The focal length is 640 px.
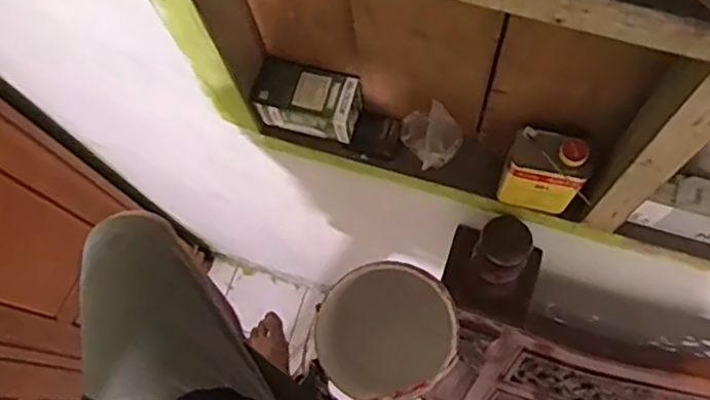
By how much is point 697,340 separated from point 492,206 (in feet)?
2.584

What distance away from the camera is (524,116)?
0.909m

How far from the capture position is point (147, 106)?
1371 millimetres

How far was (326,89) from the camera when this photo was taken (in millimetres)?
1013

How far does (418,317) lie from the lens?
1230 millimetres

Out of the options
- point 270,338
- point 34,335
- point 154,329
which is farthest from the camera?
point 34,335

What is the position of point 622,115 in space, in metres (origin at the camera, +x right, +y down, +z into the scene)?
(0.361, -0.114, 0.847)

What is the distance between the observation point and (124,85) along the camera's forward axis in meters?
1.300

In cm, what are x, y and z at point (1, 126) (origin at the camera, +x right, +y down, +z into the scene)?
(-72.7, -15.1, 135.3)

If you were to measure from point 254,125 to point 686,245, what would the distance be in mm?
755

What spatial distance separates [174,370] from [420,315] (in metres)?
0.673

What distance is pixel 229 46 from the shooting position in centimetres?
95.8

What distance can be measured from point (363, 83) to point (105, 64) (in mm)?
524

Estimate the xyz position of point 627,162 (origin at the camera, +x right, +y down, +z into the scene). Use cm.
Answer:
(34.7, -4.7, 79.9)

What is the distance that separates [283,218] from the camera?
1.620m

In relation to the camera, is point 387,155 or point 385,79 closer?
point 385,79

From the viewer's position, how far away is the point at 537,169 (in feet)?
2.960

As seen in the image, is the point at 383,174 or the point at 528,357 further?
the point at 528,357

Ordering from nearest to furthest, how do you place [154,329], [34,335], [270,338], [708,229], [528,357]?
[154,329], [708,229], [270,338], [528,357], [34,335]

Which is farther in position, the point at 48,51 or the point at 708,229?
the point at 48,51

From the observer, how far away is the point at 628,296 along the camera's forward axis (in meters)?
1.532

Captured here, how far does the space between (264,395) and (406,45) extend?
19.06 inches

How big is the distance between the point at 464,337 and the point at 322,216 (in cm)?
48.7
